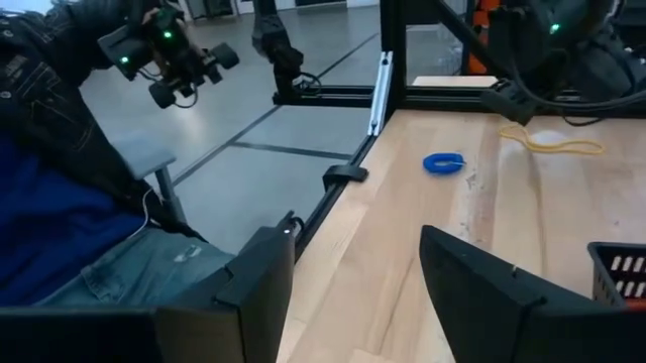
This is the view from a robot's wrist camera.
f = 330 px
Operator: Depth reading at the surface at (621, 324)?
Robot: around 4.1 centimeters
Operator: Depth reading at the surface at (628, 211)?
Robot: around 33.6 centimeters
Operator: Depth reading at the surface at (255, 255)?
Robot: around 8.1 centimeters
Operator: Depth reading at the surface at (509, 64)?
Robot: around 33.3 centimeters
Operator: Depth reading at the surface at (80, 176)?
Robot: around 45.7 centimeters
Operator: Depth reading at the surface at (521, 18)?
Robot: around 30.2 centimeters
